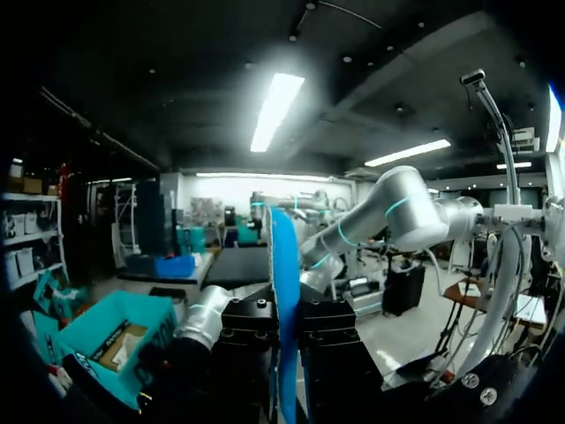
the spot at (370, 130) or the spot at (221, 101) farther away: The spot at (370, 130)
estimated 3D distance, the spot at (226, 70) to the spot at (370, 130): 10 feet
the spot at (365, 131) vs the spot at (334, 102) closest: The spot at (334, 102)
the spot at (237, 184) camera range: 16 feet
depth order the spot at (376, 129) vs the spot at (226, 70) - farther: The spot at (376, 129)
